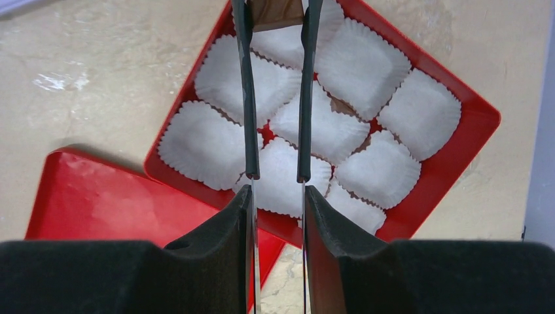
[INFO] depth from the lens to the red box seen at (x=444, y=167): 282 mm.
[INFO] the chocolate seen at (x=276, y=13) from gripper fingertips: 104 mm.
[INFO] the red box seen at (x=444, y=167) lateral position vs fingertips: Right: 163 mm.
